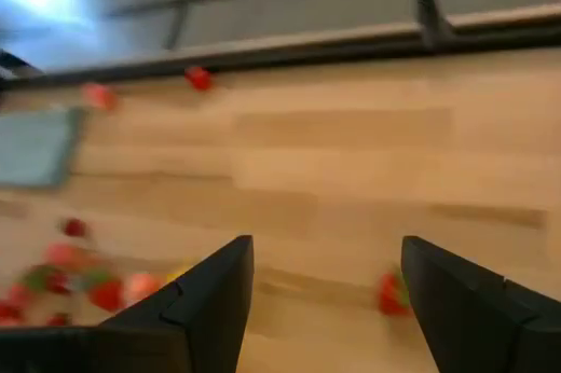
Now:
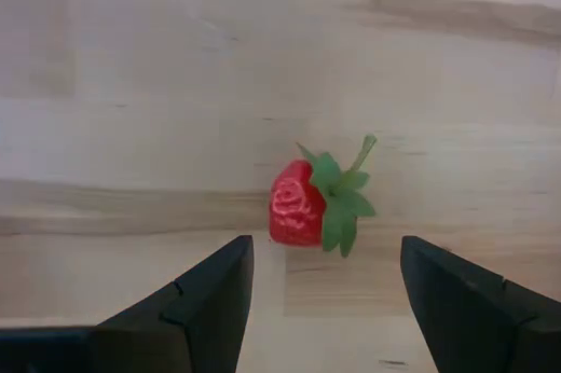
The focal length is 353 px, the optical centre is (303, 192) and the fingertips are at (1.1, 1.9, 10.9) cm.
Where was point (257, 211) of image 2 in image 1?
[372, 297]
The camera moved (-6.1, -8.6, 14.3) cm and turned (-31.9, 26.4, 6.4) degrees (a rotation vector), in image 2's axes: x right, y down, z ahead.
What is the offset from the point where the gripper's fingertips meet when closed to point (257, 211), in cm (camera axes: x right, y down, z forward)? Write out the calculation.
Same point in image 1: (372, 297)
Lens distortion: small
With the camera's turn undone = (372, 297) rotated by (31.9, -26.4, -6.4) degrees = (202, 93)
Shift in y = 93 - 211 = -118 px
Pixels from centre = 93 - 192 = -99 px
Depth = (focal length * move down - pixels from centre * move ahead) / shift = (353 * (-8.6) - (-99) * 14.3) / (-118) = (-3035.8 - (-1415.7)) / (-118) = -1620.1 / (-118) = 13.7 cm
Right of the camera = (x - centre x) * depth / focal length = (257 - 303) * 13.7 / 353 = -1.8 cm
Down from the camera = (y - centre y) * depth / focal length = (211 - 192) * 13.7 / 353 = 0.7 cm
Offset = (right, down, depth) - fingertips = (-1.8, 0.7, 13.7) - (1.1, 1.9, 10.9) = (-2.9, -1.2, 2.8) cm
Between the fingers? no
